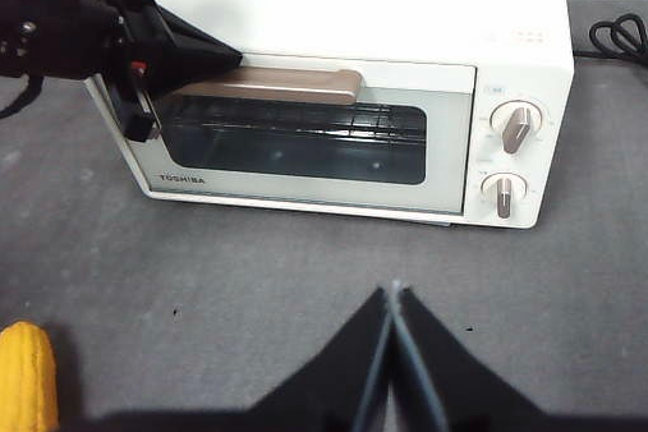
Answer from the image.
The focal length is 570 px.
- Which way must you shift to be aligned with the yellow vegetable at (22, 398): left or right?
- Left
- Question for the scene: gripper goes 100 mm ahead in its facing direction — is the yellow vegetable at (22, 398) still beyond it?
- Yep
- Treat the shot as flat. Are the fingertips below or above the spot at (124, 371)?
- Above
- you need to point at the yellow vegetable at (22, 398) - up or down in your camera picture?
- Down
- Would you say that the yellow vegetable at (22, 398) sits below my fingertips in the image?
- Yep
